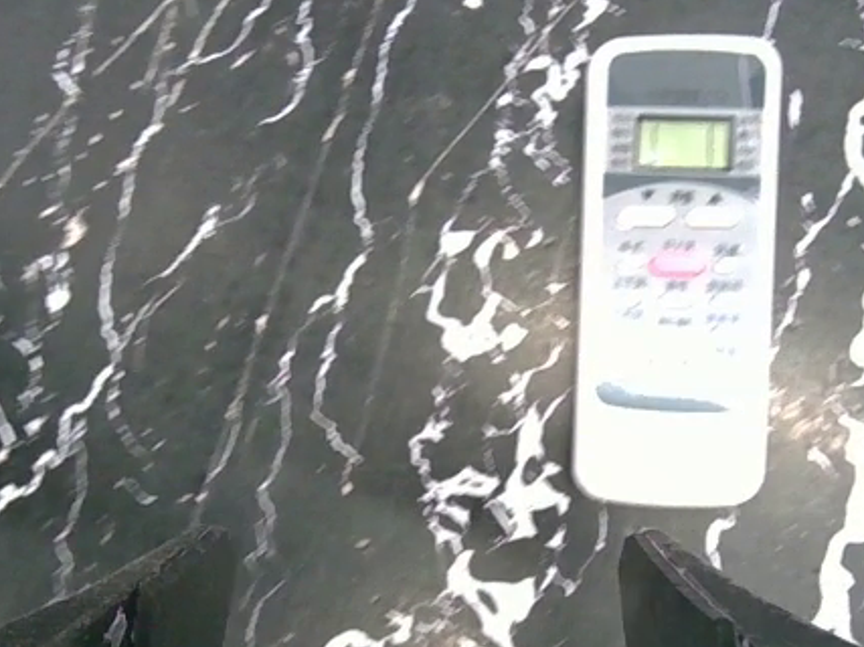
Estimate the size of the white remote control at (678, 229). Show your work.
Physical span ≈ 13.5 cm
Opposite edges: (668, 507), (686, 36)
Span in the image = √((686 - 668)² + (507 - 36)²) = 471 px
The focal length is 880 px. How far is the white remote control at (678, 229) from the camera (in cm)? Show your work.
Distance = focal length · physical span / span in the image = 880 · 13.5 / 471 = 25.2 cm
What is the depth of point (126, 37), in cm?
28.0
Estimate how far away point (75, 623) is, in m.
0.098
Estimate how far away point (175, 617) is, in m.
0.122
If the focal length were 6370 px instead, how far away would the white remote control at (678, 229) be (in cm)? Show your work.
Distance = focal length · physical span / span in the image = 6370 · 13.5 / 471 = 182.6 cm
